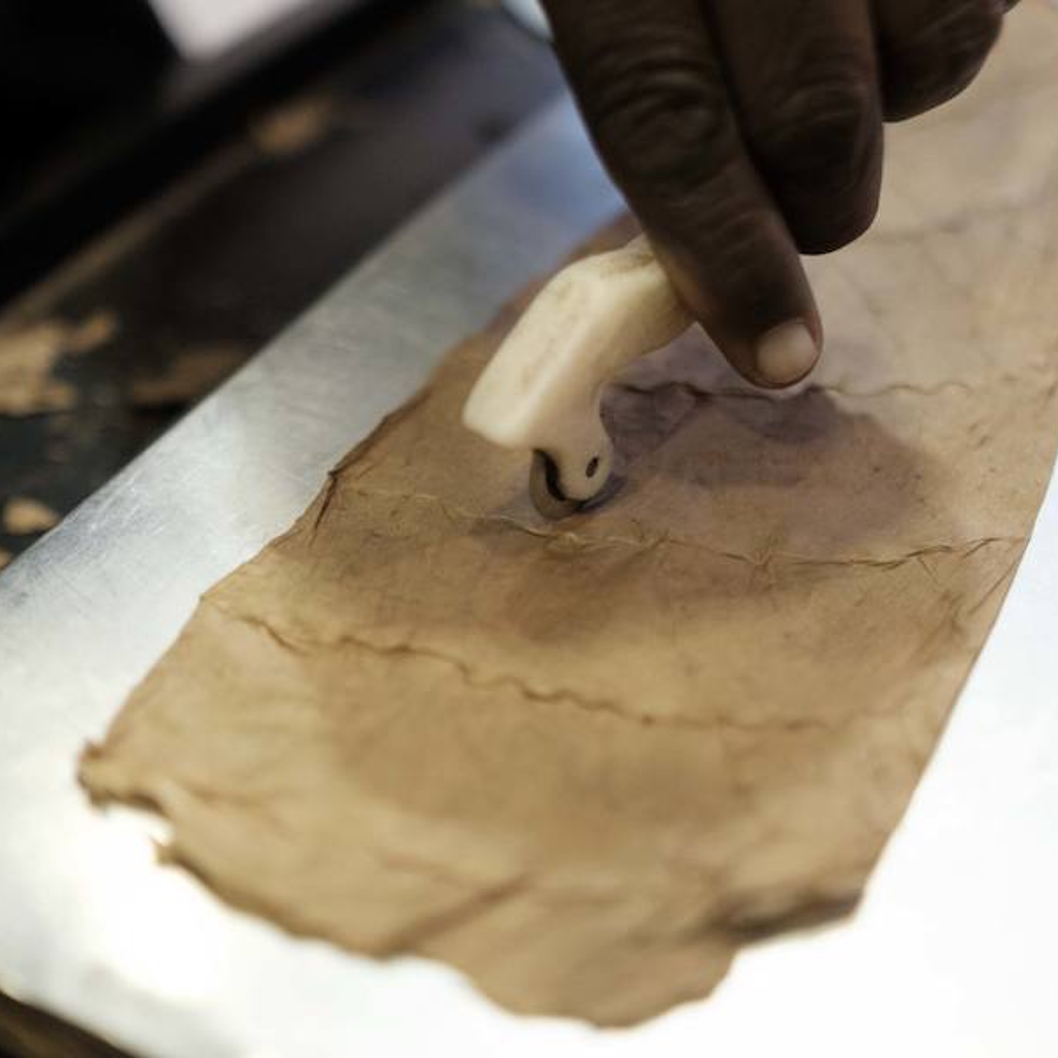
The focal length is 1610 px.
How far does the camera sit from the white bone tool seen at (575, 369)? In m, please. 0.35
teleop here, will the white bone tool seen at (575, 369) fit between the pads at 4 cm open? Yes
